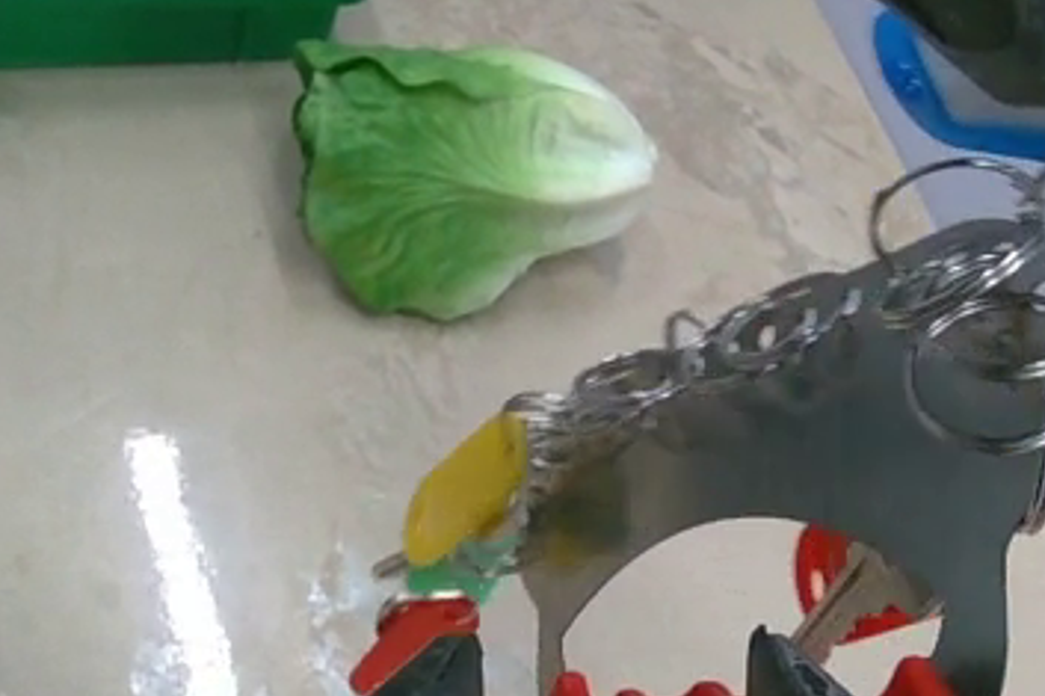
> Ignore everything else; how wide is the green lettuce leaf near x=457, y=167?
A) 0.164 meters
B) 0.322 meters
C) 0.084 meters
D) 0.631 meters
A
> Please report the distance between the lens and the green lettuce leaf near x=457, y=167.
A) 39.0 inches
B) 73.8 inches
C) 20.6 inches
C
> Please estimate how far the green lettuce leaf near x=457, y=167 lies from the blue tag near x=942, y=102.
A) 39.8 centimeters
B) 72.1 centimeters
A
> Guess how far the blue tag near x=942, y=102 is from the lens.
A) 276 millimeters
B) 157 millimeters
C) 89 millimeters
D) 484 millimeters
B
